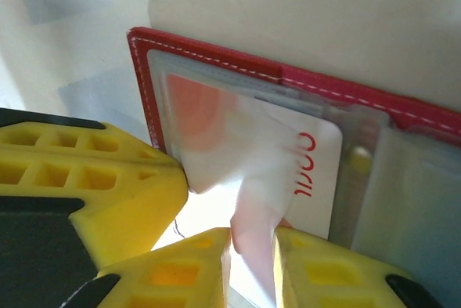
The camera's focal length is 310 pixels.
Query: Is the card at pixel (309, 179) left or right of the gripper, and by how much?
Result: About 0.5 inches right.
